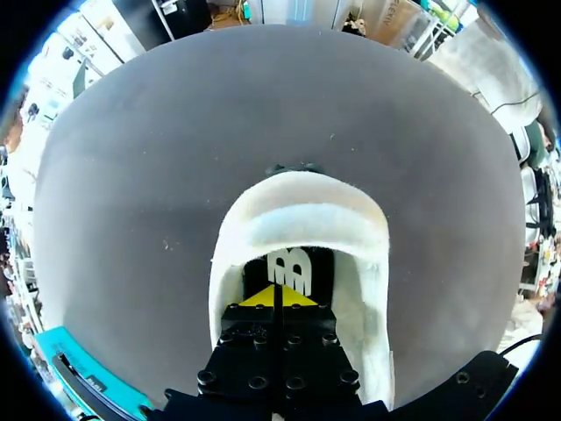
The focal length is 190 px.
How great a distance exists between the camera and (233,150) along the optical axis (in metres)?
0.162

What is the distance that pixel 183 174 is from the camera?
6.35 inches

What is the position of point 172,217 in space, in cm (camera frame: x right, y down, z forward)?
(-10.3, 0.2, 15.8)

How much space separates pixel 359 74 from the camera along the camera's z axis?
17.0cm

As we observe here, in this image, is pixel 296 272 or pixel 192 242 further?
pixel 192 242

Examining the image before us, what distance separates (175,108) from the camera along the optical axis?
6.62 inches

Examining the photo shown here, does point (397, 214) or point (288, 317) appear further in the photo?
point (397, 214)

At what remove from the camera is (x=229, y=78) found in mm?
170

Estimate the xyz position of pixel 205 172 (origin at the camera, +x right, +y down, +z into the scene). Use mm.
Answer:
(-69, -40, 161)

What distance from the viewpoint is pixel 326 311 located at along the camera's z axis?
3.14 inches

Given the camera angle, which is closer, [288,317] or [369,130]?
[288,317]

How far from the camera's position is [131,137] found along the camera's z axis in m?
0.167

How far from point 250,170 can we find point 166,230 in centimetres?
10.0

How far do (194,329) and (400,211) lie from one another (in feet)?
0.787

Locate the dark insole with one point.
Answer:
(289, 266)

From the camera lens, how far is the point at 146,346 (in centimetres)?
14.7

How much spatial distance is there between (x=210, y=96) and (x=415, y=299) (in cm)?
32.2

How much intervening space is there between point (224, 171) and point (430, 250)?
232 millimetres
